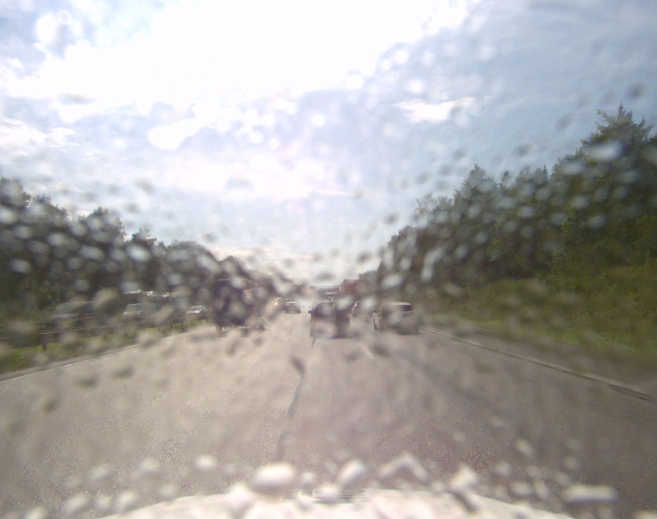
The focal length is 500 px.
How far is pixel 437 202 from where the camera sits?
70111mm

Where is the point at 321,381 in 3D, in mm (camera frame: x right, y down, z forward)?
(-132, 2313, 9436)

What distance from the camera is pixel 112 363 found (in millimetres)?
13083

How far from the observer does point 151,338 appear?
68.6 ft

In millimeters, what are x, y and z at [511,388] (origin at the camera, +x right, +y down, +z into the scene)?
(3084, 2164, 8408)

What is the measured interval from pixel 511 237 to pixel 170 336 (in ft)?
97.0

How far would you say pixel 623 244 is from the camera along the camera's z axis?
28905 millimetres

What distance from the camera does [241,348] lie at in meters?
16.2

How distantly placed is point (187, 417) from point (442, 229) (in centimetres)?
6575

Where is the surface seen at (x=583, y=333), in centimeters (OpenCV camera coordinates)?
(1074, 311, 2128)

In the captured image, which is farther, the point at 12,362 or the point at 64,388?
the point at 12,362

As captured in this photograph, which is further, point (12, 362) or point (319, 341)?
point (319, 341)

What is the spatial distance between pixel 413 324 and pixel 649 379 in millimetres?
13253

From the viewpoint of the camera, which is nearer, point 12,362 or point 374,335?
point 12,362

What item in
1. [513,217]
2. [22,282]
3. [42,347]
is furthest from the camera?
[22,282]

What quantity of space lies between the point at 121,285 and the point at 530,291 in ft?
200

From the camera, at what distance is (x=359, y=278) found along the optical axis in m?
62.1

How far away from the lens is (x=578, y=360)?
477 inches

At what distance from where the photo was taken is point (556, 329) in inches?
936

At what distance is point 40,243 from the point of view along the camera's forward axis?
71.6 meters

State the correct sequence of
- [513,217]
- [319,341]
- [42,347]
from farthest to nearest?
[513,217] > [319,341] > [42,347]

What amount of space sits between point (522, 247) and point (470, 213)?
48.6 feet

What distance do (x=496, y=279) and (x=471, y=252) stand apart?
5.32m
